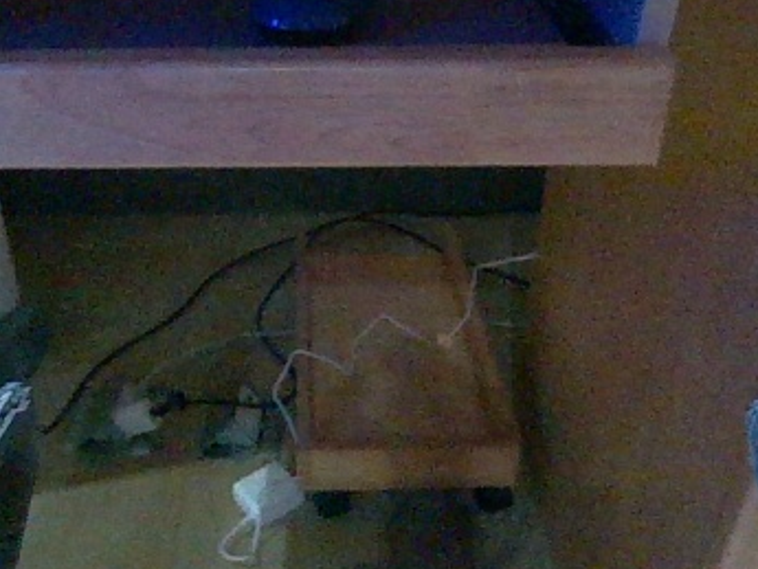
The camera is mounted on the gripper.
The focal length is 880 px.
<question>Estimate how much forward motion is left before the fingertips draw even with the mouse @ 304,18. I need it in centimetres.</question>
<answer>28.8 cm</answer>
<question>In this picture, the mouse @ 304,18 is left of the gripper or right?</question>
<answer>left</answer>
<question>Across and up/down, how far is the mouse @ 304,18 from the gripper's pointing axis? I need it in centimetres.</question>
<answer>left 1.3 cm, down 4.1 cm</answer>
